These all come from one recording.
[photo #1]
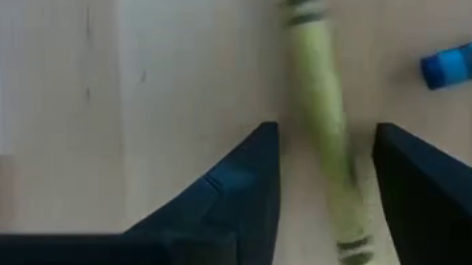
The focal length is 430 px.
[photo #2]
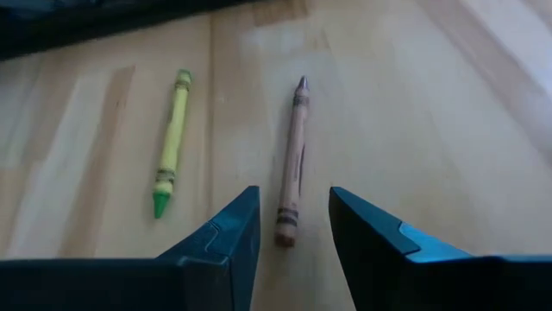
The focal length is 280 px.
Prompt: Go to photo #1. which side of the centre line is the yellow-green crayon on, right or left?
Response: Right.

